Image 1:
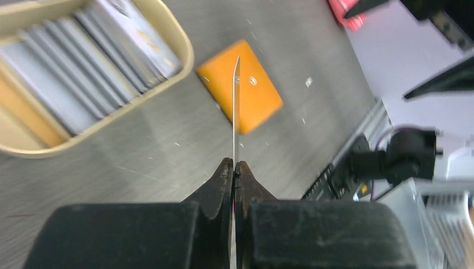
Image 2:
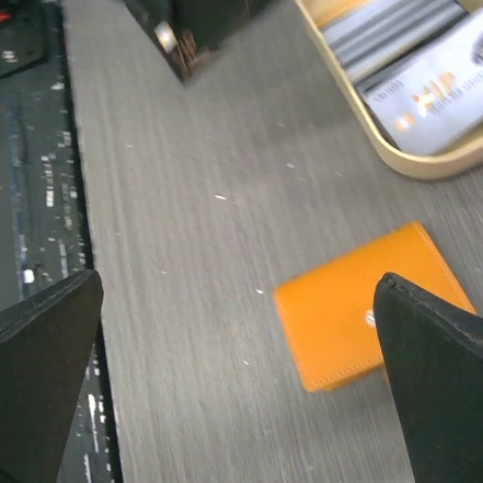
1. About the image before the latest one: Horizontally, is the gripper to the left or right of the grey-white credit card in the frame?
right
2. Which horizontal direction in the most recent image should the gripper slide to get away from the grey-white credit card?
left
